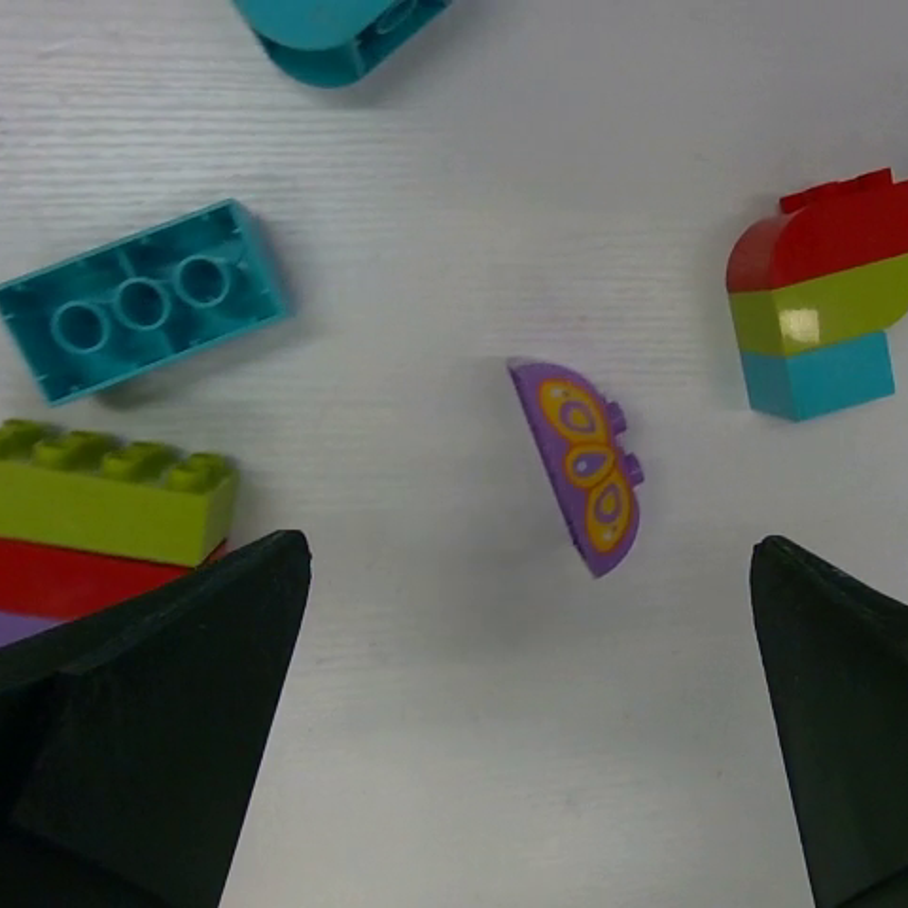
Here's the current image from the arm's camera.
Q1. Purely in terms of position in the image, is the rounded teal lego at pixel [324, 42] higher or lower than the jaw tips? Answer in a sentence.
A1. The rounded teal lego at pixel [324, 42] is higher in the image.

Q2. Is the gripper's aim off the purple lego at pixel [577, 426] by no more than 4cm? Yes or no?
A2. Yes.

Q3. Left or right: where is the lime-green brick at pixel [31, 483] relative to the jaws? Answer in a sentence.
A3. To grasp the lime-green brick at pixel [31, 483], the jaws have to slide left.

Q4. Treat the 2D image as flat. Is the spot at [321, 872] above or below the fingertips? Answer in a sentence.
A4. In the 2D image, the spot at [321, 872] is below the fingertips.

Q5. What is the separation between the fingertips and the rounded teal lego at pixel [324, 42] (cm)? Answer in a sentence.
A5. Measured from the fingertips, the rounded teal lego at pixel [324, 42] is 12.7cm away.

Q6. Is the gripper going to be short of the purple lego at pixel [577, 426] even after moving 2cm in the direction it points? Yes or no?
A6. Yes.

